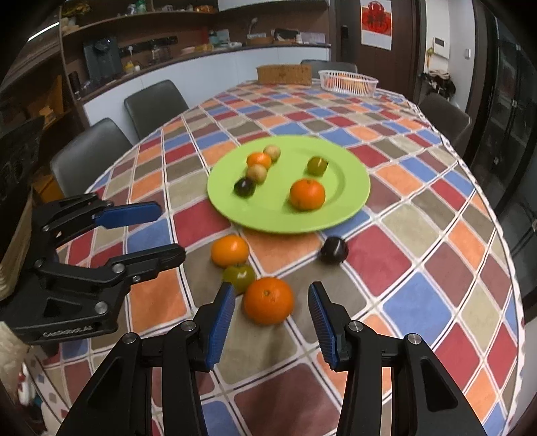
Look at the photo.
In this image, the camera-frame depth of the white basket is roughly 0.635 meters.
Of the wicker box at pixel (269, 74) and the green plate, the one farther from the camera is the wicker box.
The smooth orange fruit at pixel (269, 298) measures 0.039 meters across.
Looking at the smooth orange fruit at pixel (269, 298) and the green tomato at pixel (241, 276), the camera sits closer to the smooth orange fruit.
